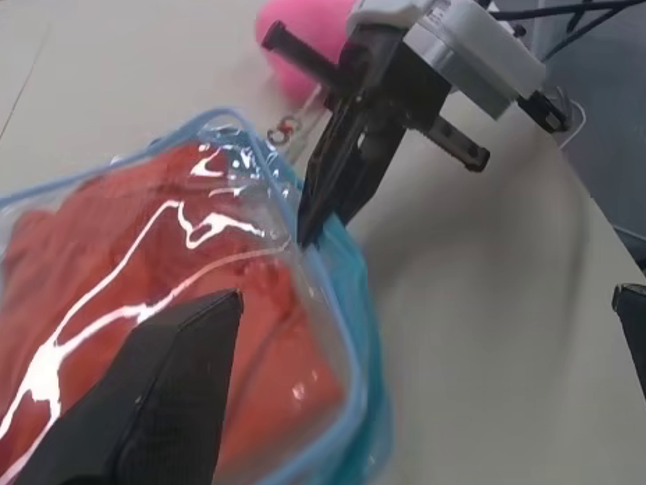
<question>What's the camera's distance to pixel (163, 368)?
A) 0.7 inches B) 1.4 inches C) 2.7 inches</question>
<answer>C)</answer>
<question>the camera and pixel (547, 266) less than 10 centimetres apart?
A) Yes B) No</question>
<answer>B)</answer>
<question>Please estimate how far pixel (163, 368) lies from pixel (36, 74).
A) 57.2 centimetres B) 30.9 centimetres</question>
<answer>A)</answer>
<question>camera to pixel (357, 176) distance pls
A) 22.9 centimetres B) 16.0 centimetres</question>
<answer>A)</answer>
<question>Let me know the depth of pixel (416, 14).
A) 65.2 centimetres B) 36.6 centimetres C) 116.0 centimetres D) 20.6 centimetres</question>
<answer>D)</answer>
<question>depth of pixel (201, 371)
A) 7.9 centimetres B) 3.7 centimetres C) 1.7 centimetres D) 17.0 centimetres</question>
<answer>A)</answer>
